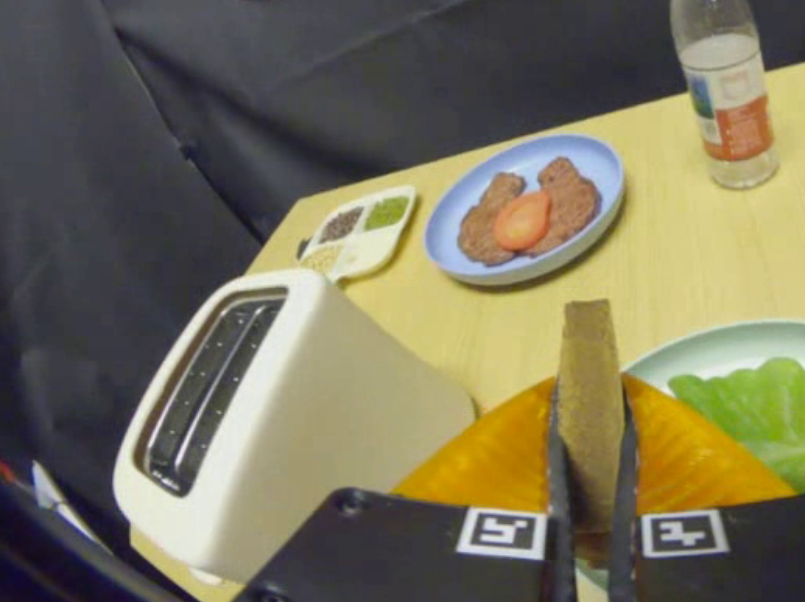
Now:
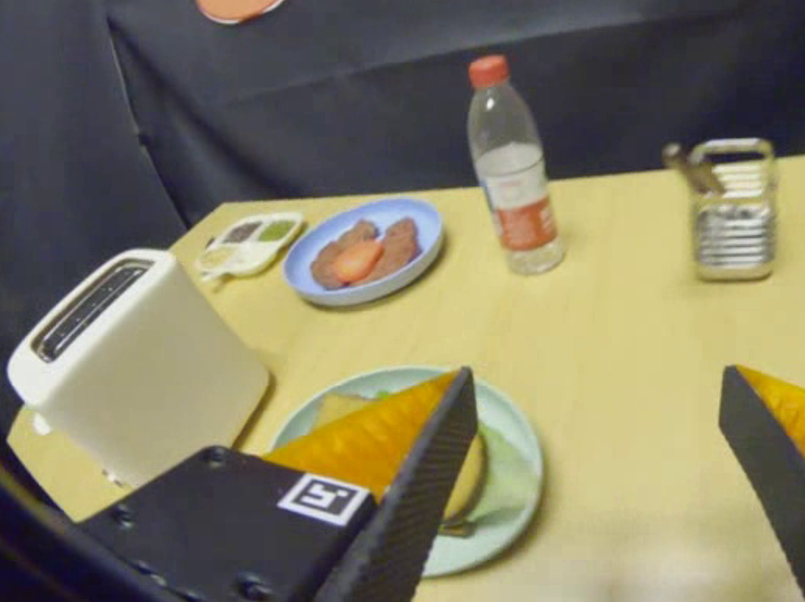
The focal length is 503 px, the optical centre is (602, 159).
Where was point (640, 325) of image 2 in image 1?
out of view
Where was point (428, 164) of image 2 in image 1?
[537, 101]
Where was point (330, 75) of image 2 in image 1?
[404, 23]
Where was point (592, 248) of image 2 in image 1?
out of view
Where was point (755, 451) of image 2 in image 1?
on the gripper
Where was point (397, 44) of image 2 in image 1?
out of view
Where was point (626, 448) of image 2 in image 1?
out of view
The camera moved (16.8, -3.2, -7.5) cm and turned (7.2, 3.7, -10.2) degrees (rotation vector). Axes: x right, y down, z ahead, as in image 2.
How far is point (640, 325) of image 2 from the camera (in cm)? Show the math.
Same point in image 1: out of view, so can't triangulate
Depth ≈ 39.9 cm
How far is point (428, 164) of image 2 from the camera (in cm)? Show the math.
Same point in image 1: (537, 101)
Lens distortion: too large to triangulate
Depth ≈ 82.9 cm
